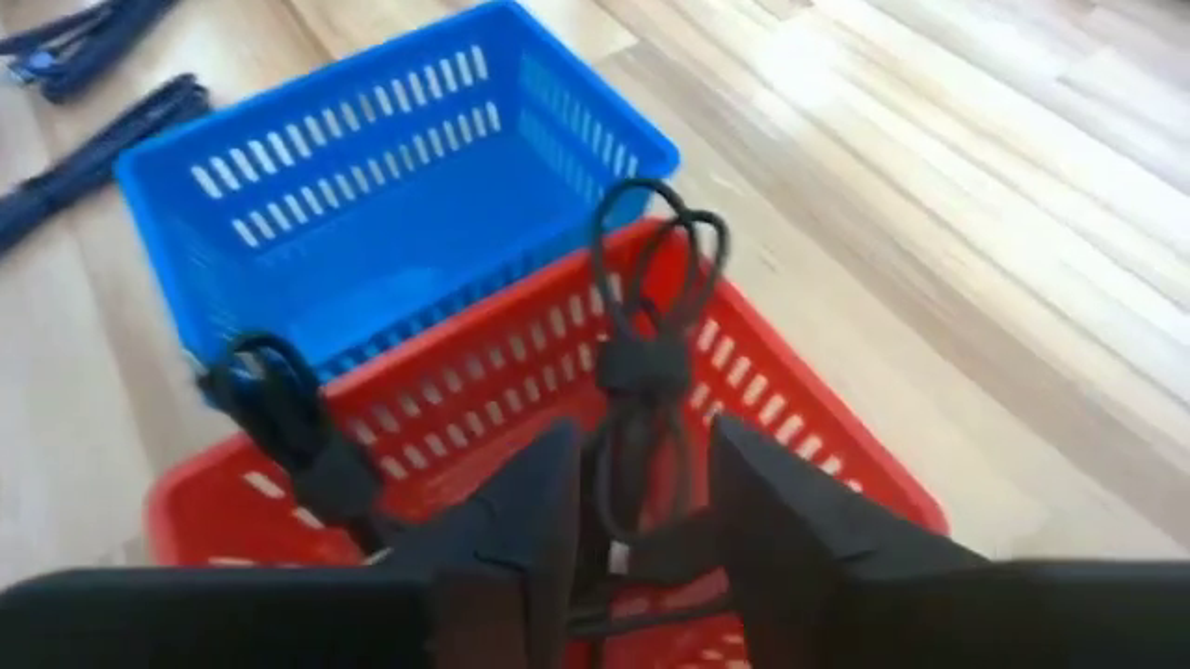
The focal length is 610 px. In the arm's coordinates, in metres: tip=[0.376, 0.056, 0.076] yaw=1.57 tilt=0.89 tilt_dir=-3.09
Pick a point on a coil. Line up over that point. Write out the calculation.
Coil: pixel (646, 467)
Spot straight below the gripper: (642, 506)
Gap right in the picture: about 0.001 m
Gap up in the picture: about 0.009 m
Picture right, in the arm's axes = (cos(yaw), sin(yaw)) = (cos(1.57), sin(1.57)) = (0.001, 1.000)
Picture up, in the arm's axes = (-sin(yaw), cos(yaw)) = (-1.000, 0.001)
Move = gap right * picture right + gap up * picture up = 0.001 * (0.001, 1.000) + 0.009 * (-1.000, 0.001) = (-0.009, 0.001) m
New position = tip + move = (0.376, 0.056) + (-0.009, 0.001) = (0.367, 0.057) m
Distance to move = sqrt((-0.009)^2 + 0.001^2) = 0.009 m
Lined up before the move (within 0.02 m)? 0.009 < 0.02, so yes
